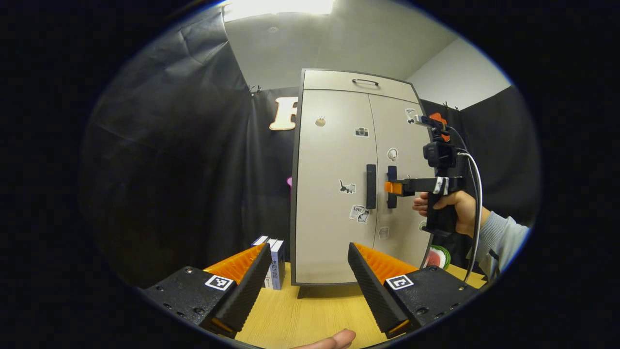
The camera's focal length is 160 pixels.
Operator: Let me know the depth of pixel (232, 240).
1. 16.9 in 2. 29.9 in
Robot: 2
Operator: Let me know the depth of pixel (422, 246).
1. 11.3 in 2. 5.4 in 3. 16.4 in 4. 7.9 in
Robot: 3
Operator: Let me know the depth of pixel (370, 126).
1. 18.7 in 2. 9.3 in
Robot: 1
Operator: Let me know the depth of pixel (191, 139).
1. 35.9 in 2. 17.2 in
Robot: 2
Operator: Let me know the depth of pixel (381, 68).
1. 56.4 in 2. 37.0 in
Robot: 1
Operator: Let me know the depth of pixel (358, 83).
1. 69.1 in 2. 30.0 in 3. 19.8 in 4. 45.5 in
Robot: 3
